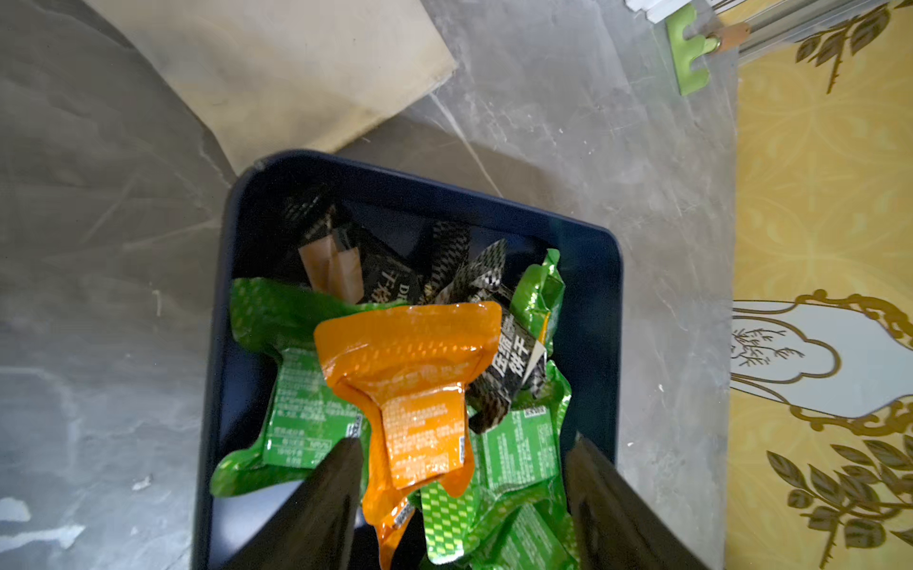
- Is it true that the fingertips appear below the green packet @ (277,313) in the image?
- Yes.
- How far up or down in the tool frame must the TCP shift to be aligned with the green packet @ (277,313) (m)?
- 0.022 meters up.
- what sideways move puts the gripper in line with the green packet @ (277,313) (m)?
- 0.069 meters left.
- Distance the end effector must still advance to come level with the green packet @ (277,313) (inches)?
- 1.6 inches.
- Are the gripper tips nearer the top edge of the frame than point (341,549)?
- Yes.
